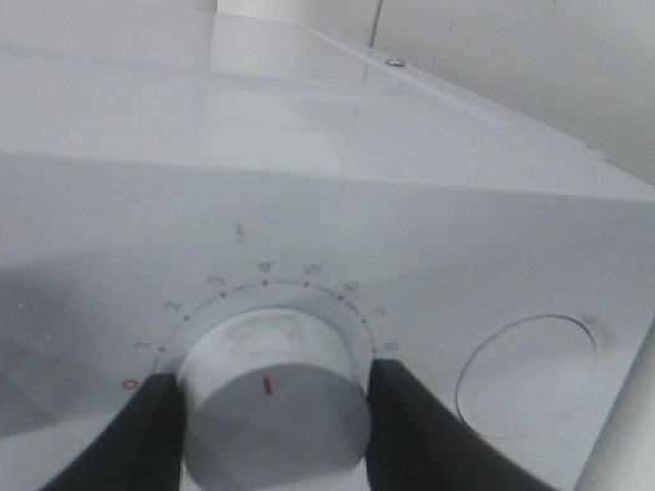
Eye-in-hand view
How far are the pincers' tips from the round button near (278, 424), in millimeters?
9 mm
